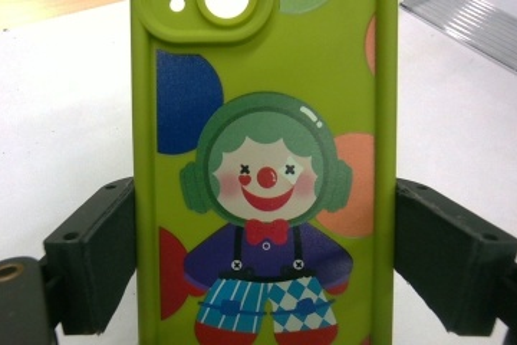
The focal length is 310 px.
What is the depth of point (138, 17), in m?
0.079
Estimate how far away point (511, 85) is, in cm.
27.6
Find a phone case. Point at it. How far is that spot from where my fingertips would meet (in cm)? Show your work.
Where the fingertips would meet: pixel (262, 193), depth ≈ 11.4 cm
Phone case: pixel (263, 86), depth ≈ 7.9 cm
Ahead = object depth − fingertip depth = 7.9 − 11.4 = -3.5 cm
Right of the fingertips ≈ -0.3 cm
Down from the fingertips ≈ -2.9 cm
Distance = √(ahead² + right² + down²) = √((-3.5)² + (-0.3)² + (-2.9)²) = 4.6 cm
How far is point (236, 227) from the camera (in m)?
0.086
